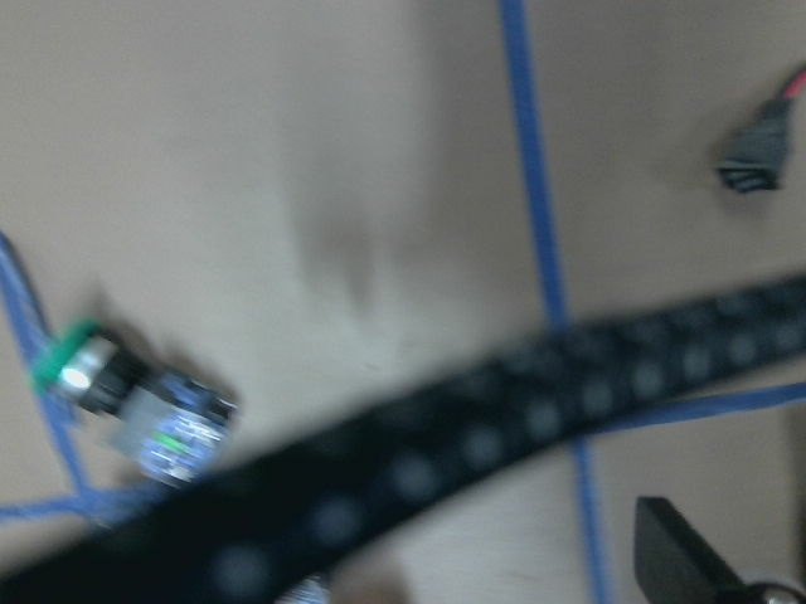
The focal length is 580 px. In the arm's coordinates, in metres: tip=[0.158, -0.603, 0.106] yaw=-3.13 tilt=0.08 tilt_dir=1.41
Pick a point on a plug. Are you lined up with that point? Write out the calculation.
Plug: at (751, 164)
Where the gripper would land: (437, 380)
Error right in the picture: about 0.122 m
Error up in the picture: about 0.095 m
Picture right, in the arm's axes = (cos(yaw), sin(yaw)) = (cos(-3.13), sin(-3.13)) = (-1.000, -0.012)
Picture up, in the arm's axes = (-sin(yaw), cos(yaw)) = (0.012, -1.000)
Move = error right * picture right + error up * picture up = 0.122 * (-1.000, -0.012) + 0.095 * (0.012, -1.000) = (-0.121, -0.096) m
Target = tip + move = (0.158, -0.603) + (-0.121, -0.096) = (0.037, -0.699) m
Distance to move = sqrt((-0.121)^2 + (-0.096)^2) = 0.154 m
Lined up (within 0.02 m)? 0.154 >= 0.02, so no
